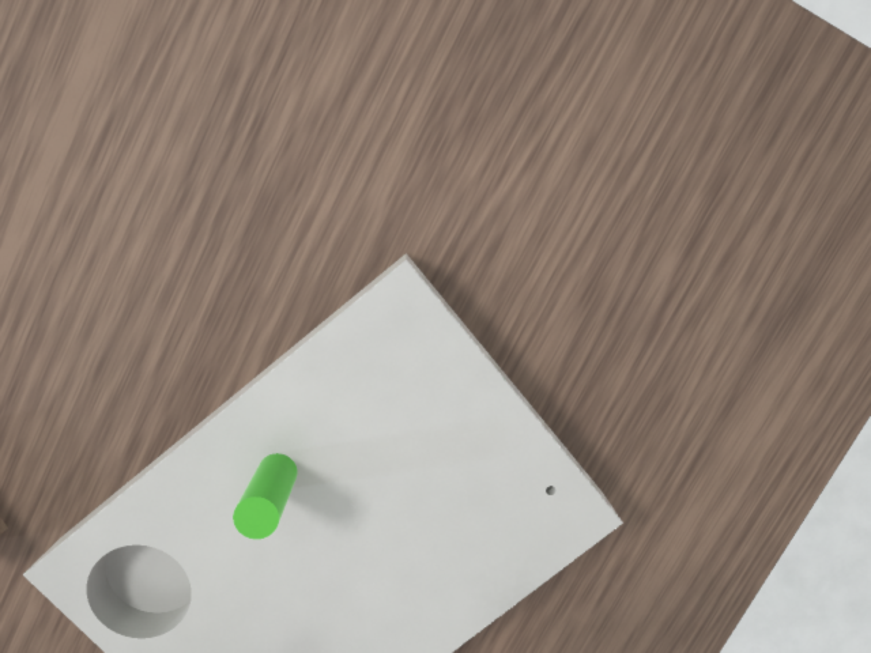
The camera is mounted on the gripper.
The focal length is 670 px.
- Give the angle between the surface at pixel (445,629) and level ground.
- Approx. 0°
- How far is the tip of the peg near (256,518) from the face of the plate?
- Approx. 0.039 m
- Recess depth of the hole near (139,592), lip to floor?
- Approx. 0.017 m
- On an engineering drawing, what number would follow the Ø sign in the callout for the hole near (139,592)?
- Approx. 0.041 m
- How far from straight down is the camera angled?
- Approx. 11°
